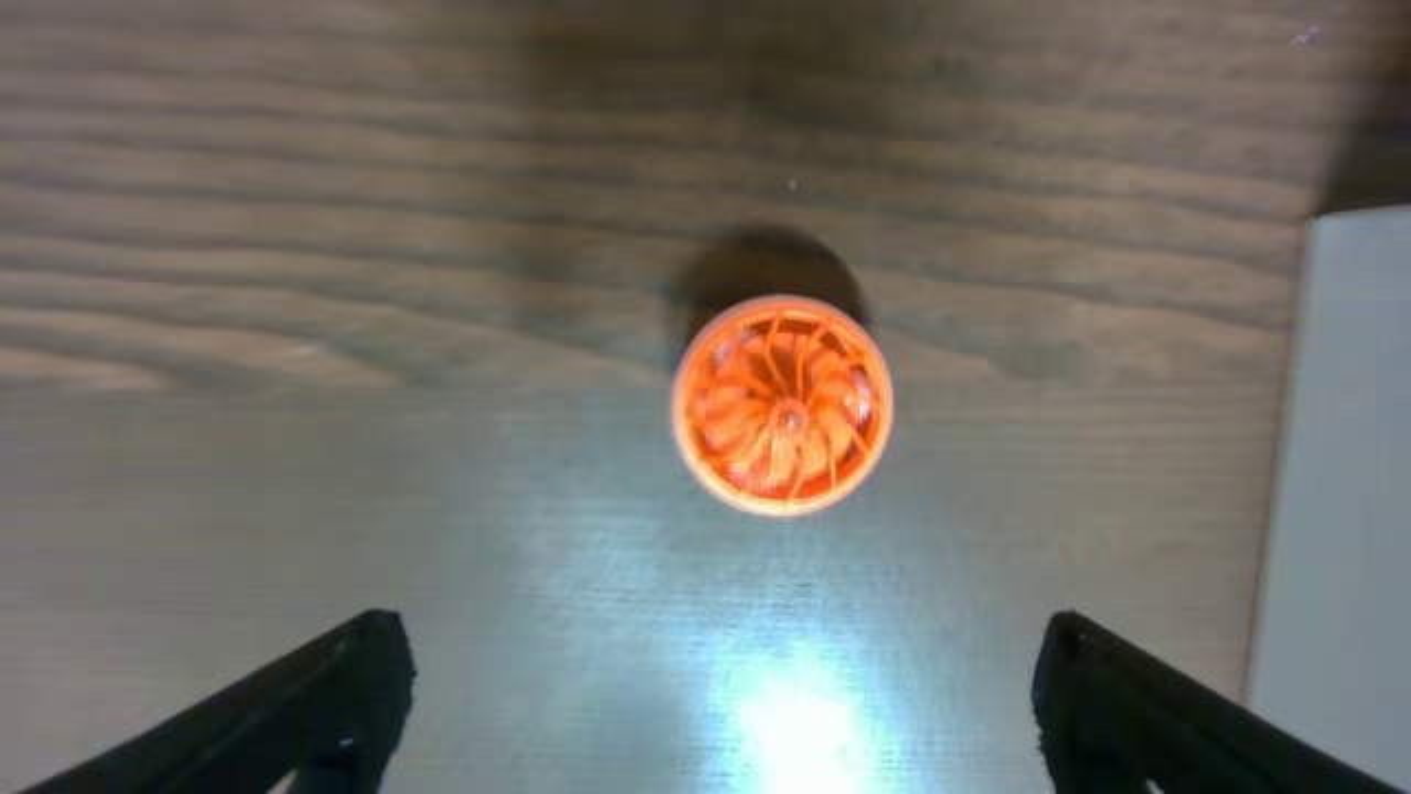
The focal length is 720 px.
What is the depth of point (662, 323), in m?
0.186
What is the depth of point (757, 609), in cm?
20.0
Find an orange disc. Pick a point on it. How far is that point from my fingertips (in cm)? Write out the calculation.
Where the fingertips would meet: pixel (703, 651), depth ≈ 9.5 cm
Orange disc: pixel (781, 395), depth ≈ 16.4 cm
Forward = object depth - fingertip depth = 16.4 - 9.5 = 6.9 cm
Right of the fingertips ≈ 1.7 cm
Down from the fingertips ≈ -3.4 cm
Distance = √(forward² + right² + down²) = √(6.9² + 1.7² + (-3.4)²) = 7.9 cm
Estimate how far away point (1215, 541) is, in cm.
19.8
